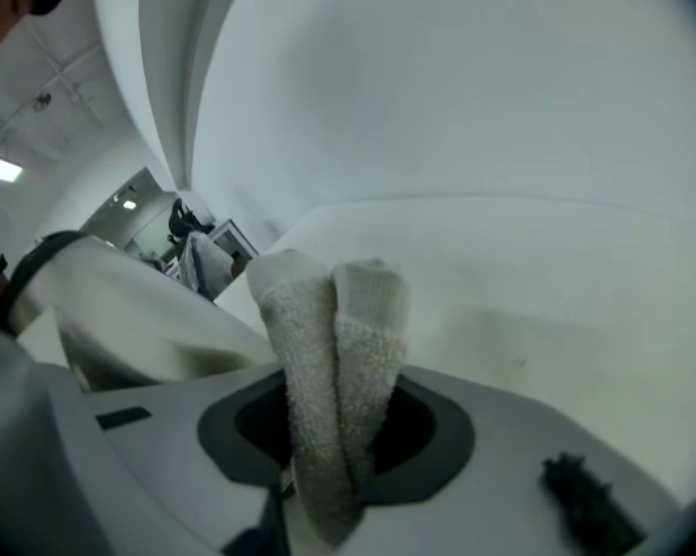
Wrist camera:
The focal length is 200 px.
[request] Distance from camera to the cloth seen at (x=339, y=357): does it exceed 110 mm?
[reply] no
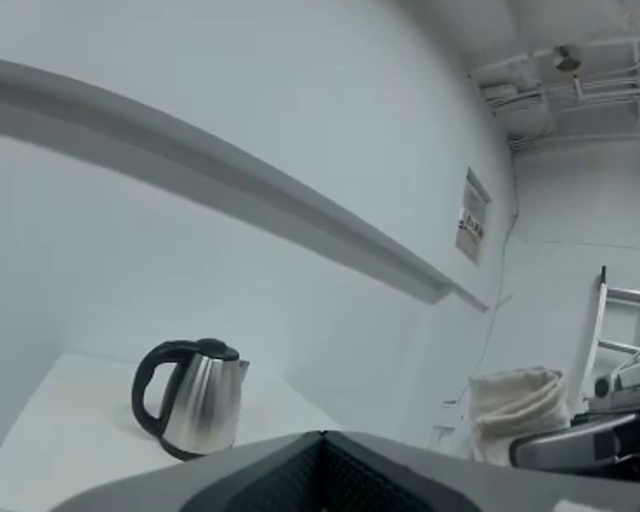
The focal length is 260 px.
[request] Distance from camera to point (x=370, y=374): does it exceed 2800 mm?
[reply] no
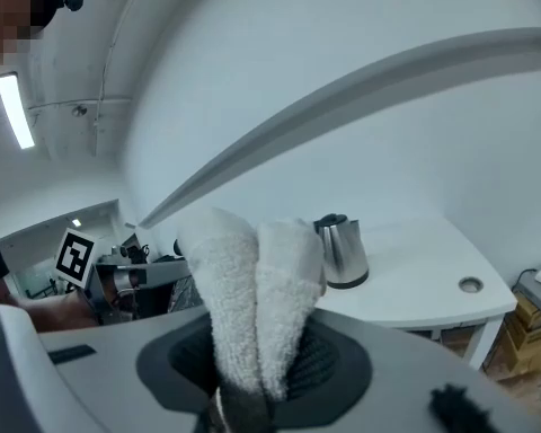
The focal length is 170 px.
[request] Distance from camera to the kettle seen at (x=344, y=252): does it exceed 600 mm?
[reply] no
